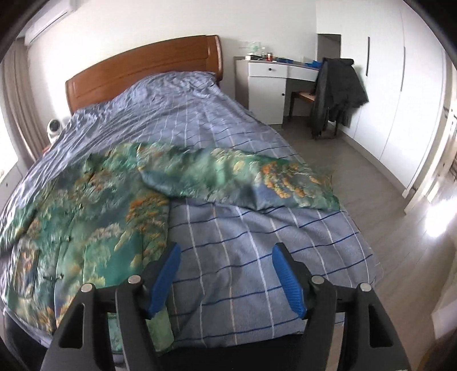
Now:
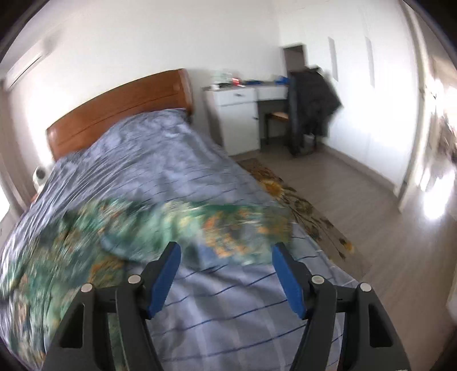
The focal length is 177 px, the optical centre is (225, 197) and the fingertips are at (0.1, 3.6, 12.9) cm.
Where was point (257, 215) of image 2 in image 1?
[306, 169]
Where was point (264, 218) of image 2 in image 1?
[312, 173]
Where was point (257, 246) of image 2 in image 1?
[312, 192]
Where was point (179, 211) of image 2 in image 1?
[231, 156]
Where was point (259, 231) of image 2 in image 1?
[312, 180]
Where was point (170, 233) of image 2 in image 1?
[224, 174]
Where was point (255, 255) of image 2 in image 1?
[310, 198]
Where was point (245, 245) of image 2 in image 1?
[301, 189]
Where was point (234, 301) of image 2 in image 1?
[292, 238]
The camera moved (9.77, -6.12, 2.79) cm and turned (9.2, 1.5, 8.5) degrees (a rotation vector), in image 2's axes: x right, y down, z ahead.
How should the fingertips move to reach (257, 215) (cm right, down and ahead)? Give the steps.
In image 1: (306, 169)
Lens distortion: too large to triangulate
Estimated depth ≈ 32.8 cm
Right of the camera ≈ 6.0 cm
Down from the camera ≈ 3.5 cm
From the fingertips = (right, down, depth) - fingertips = (6.0, 3.5, 32.8) - (0.1, 3.6, 12.9) = (5.9, -0.1, 19.9) cm
Would closing now pinch that exact spot? no
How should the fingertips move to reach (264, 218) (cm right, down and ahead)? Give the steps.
In image 1: (312, 173)
Lens distortion: too large to triangulate
Estimated depth ≈ 31.9 cm
Right of the camera ≈ 7.2 cm
Down from the camera ≈ 4.0 cm
From the fingertips = (right, down, depth) - fingertips = (7.2, 4.0, 31.9) - (0.1, 3.6, 12.9) = (7.1, 0.4, 19.0) cm
Would closing now pinch that exact spot? no
